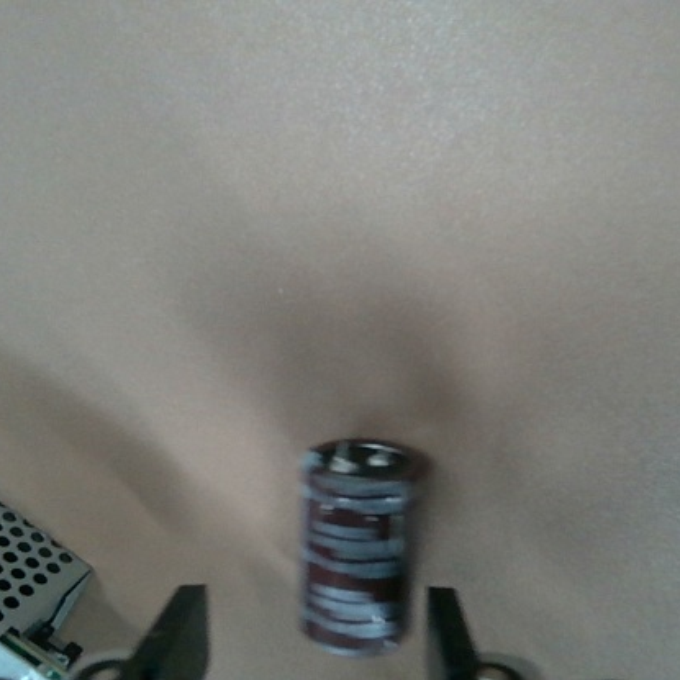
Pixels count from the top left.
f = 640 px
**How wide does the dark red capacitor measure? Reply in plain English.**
The dark red capacitor measures 2.7 cm across.

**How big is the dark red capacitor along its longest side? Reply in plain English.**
The overall length of the dark red capacitor works out to 5.2 cm.

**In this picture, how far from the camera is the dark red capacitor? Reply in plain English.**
From the viewpoint of this photo, the dark red capacitor is 14.8 cm away.

